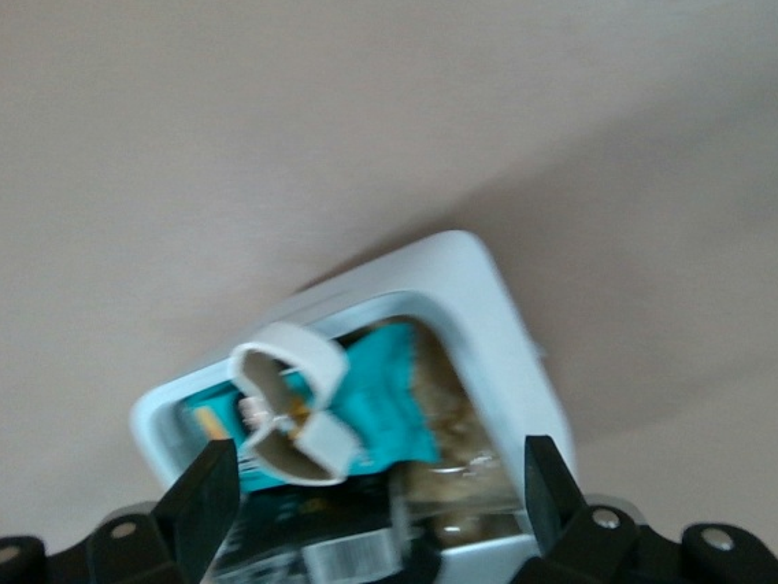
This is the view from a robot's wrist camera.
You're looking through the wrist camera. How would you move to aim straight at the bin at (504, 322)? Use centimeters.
5.3 to the right, 1.9 up
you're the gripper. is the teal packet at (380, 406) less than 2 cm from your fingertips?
No.
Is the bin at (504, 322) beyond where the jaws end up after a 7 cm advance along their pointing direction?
Yes.
